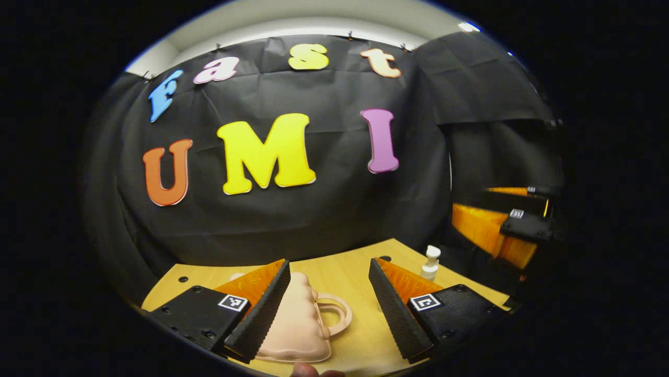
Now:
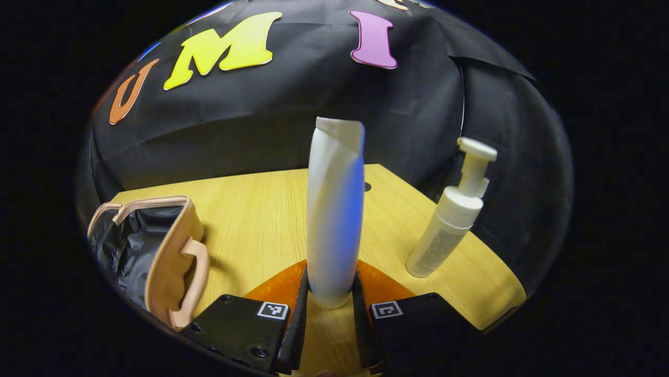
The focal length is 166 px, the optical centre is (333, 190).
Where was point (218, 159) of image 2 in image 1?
[283, 249]
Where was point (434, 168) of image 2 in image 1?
[432, 232]
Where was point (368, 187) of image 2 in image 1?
[389, 259]
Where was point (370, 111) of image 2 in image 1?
[383, 204]
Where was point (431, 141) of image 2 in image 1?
[428, 213]
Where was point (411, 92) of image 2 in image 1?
[408, 183]
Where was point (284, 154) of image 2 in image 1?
[332, 244]
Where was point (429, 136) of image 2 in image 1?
[426, 210]
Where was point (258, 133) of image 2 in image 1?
[314, 232]
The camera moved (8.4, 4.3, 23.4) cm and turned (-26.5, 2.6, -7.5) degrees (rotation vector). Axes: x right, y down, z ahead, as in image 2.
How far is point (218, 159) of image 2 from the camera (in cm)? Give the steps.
In image 1: (283, 249)
Lens distortion: too large to triangulate
Depth by eye ≈ 36.1 cm
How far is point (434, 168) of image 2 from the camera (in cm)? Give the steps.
In image 1: (432, 232)
Lens distortion: too large to triangulate
Depth by eye ≈ 54.5 cm
